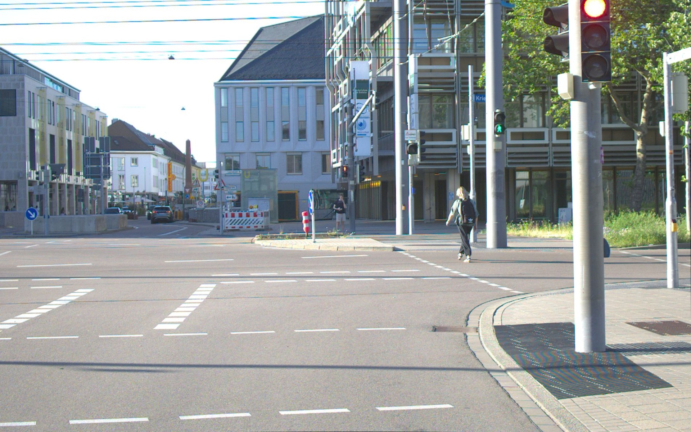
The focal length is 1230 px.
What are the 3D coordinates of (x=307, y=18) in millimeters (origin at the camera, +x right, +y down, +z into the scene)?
(-1090, -5803, 37314)

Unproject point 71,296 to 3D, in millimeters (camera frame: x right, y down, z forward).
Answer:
(-3997, 1236, 18128)

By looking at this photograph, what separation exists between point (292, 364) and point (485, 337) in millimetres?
2973

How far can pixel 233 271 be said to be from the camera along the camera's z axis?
23.1 metres

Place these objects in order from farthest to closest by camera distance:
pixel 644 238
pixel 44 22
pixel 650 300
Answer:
1. pixel 44 22
2. pixel 644 238
3. pixel 650 300

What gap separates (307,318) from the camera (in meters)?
14.8

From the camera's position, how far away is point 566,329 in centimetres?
1348

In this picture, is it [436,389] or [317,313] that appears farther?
[317,313]

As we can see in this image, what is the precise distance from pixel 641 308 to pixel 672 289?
327cm

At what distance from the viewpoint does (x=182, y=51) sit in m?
36.9

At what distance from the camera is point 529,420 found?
8362 mm

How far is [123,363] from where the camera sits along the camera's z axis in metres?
11.0

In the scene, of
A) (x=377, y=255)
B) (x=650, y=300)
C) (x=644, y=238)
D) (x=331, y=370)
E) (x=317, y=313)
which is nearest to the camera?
(x=331, y=370)

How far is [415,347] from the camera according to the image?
1210 cm

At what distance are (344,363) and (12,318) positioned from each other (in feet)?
18.2

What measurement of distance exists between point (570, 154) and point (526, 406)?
5965 cm

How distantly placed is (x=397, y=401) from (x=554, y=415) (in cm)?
119

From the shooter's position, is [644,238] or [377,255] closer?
[377,255]

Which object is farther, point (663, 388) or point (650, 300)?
point (650, 300)

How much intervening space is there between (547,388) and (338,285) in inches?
405

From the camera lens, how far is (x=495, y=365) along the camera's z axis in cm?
1099

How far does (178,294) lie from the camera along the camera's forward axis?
18.3 m

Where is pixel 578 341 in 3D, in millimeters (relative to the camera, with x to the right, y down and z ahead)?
(2358, 1296, 12342)
